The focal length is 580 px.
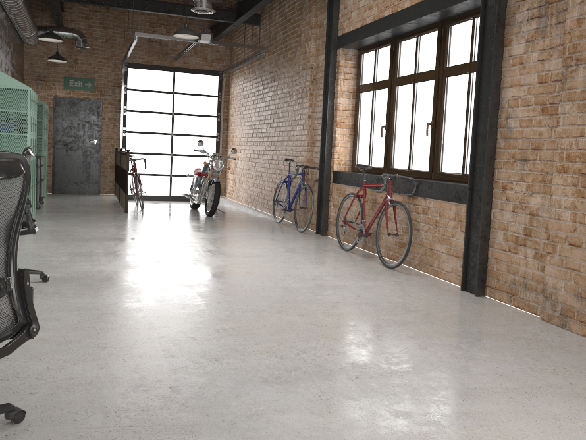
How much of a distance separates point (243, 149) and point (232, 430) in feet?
33.7

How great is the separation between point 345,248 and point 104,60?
8442 mm

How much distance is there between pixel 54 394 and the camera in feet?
8.66

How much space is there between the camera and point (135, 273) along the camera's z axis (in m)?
5.20

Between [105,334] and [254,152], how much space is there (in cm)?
839

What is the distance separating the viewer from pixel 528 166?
176 inches

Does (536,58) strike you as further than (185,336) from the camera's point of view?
Yes

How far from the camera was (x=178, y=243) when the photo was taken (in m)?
6.91

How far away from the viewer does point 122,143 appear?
43.0 ft

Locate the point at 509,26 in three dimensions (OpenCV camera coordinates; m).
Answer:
(1.75, -1.57, 4.65)

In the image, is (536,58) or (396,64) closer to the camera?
(536,58)

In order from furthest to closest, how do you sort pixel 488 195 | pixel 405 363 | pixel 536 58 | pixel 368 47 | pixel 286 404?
pixel 368 47 > pixel 488 195 > pixel 536 58 > pixel 405 363 > pixel 286 404

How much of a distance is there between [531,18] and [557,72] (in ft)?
1.77

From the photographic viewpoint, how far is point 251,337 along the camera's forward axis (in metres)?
3.57

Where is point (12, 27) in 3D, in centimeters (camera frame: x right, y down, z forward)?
(-495, -340, 1018)

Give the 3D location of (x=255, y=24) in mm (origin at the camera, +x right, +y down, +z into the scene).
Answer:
(-726, -3811, 11248)

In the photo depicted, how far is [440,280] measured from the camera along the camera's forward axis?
5500 mm

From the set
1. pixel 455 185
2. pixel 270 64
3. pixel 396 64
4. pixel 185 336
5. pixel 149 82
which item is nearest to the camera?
pixel 185 336

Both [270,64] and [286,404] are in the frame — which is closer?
[286,404]

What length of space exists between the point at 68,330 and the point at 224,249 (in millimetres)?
3197

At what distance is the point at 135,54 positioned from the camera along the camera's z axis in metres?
12.9

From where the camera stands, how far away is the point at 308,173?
8805 millimetres

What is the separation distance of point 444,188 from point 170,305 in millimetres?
2796
